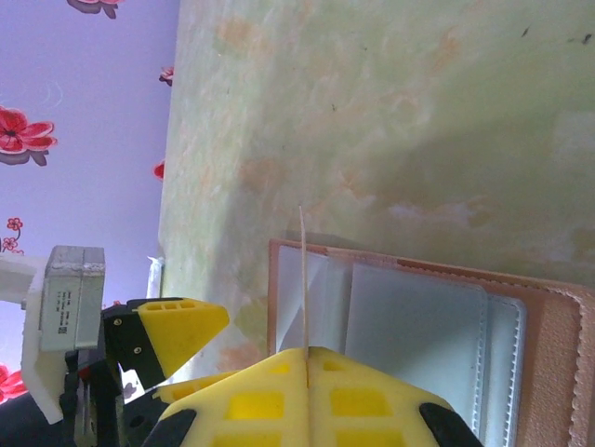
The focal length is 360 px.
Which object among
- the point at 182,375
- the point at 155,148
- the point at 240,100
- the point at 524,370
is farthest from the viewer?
the point at 155,148

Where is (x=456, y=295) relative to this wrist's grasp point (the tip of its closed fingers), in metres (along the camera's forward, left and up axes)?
(0.014, -0.045, 0.015)

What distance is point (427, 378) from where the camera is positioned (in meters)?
0.11

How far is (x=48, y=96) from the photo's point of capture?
580 mm

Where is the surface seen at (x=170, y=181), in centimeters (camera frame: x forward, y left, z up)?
(53.3, 19.1, 6.3)

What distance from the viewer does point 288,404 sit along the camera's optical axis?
0.215 feet

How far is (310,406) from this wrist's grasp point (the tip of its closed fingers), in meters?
0.03

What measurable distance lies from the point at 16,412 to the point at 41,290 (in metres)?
0.07

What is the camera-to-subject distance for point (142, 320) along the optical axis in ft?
0.80

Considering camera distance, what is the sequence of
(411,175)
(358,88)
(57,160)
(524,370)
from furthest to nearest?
1. (57,160)
2. (358,88)
3. (411,175)
4. (524,370)

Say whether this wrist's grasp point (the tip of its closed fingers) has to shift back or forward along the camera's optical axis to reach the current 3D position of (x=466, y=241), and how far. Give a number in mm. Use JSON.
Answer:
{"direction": "forward", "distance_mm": 18}

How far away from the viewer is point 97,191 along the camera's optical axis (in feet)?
2.04

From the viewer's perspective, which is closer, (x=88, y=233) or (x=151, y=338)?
(x=151, y=338)

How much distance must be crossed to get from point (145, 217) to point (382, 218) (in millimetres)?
606

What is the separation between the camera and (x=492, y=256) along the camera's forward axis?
104 mm

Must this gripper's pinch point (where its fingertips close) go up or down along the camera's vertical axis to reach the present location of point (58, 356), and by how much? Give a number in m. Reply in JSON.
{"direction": "down", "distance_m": 0.029}

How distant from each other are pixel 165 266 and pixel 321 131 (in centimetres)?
41.1

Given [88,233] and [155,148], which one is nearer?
[88,233]

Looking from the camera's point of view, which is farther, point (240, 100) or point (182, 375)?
point (182, 375)

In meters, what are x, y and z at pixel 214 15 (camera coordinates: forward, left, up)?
(0.393, 0.094, 0.228)

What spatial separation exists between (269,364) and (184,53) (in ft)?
1.79

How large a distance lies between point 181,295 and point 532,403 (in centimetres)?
38.8

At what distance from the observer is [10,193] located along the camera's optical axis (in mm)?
562

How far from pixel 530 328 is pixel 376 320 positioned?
54mm

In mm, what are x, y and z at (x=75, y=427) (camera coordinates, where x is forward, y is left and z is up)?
(160, 100, -91)

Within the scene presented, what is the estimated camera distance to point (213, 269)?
1.075ft

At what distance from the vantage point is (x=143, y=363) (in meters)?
0.25
